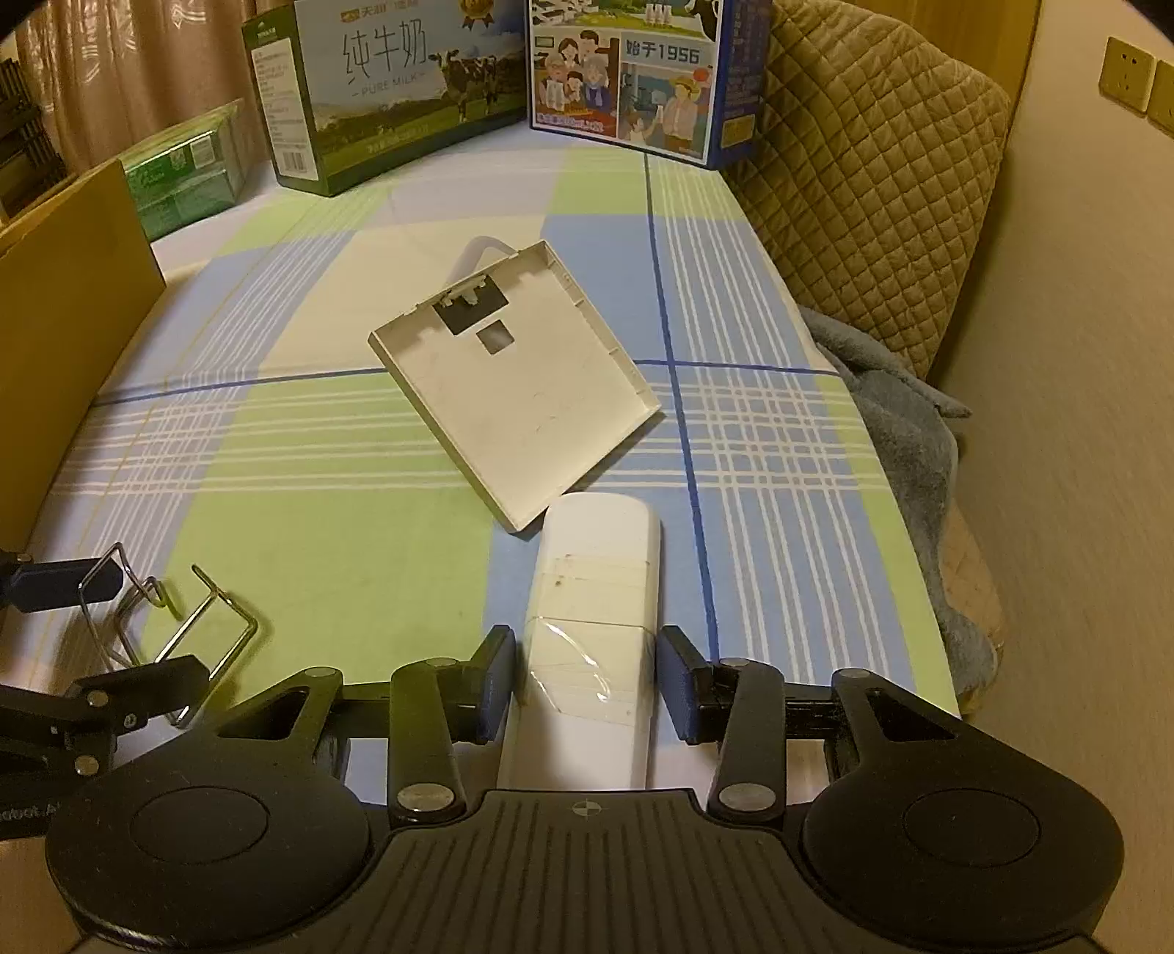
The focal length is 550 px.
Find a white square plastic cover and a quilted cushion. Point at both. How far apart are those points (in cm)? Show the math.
White square plastic cover: at (513, 396), depth ≈ 20.3 cm
Quilted cushion: at (866, 147), depth ≈ 47.1 cm
Gap across the image ≈ 51.0 cm
Depth gap = 47.1 − 20.3 = 26.8 cm
Distance = √(gap across the image² + depth gap²) = √(51.0² + 26.8²) = 57.6 cm
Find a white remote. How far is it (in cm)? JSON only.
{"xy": [594, 573], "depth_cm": 14.9}
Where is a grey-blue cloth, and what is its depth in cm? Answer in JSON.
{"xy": [902, 439], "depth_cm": 53.4}
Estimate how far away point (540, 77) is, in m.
0.442
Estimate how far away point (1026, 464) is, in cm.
56.3
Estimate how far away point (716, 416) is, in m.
0.238
